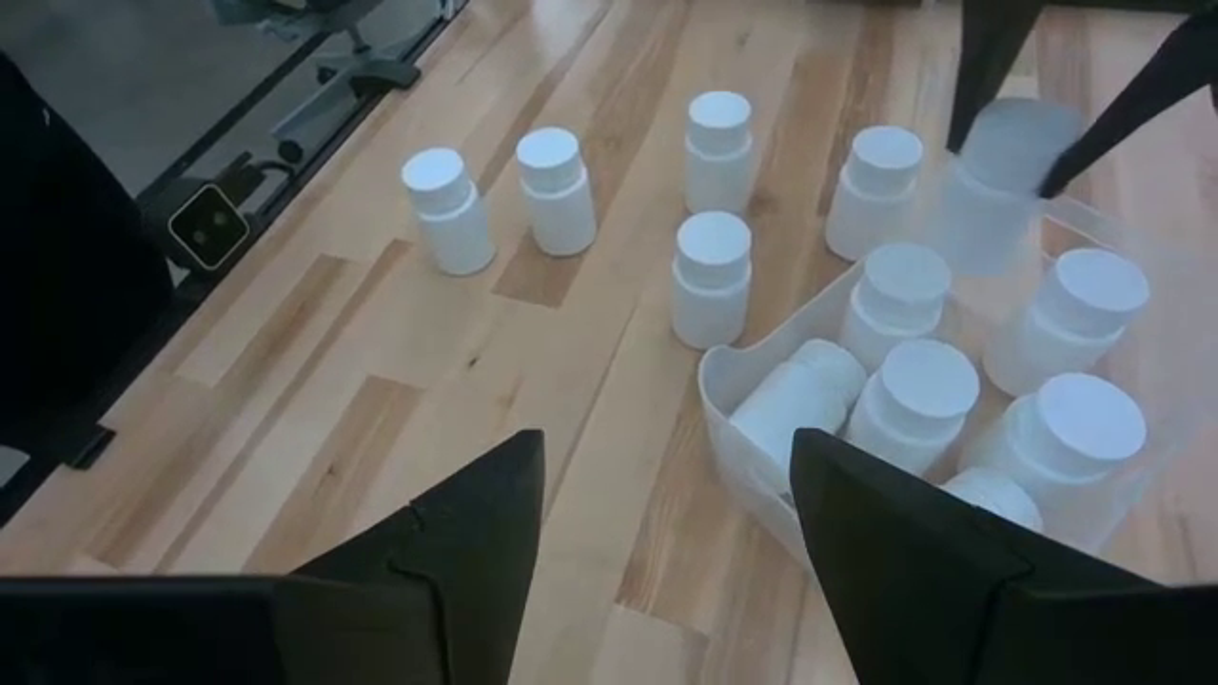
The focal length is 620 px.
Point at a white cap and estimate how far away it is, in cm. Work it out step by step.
Pixel: (720, 111)
Endpoints: (719, 92), (719, 155)
Size in pixels = 155 - 92 = 63 px
Physical size: about 3.7 cm
Distance from the camera = focal length * physical size / size in pixels = 620 * 3.7 / 63 = 36.4 cm
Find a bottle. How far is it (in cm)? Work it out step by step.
Pixel: (446, 200)
Endpoints: (426, 151), (473, 272)
Size in pixels = sqrt((473 - 426)^2 + (272 - 151)^2) = 130 px
Physical size: about 7.6 cm
Distance from the camera = focal length * physical size / size in pixels = 620 * 7.6 / 130 = 36.2 cm
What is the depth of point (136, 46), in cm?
242.7
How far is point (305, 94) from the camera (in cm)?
208.6
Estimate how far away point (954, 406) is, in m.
0.231
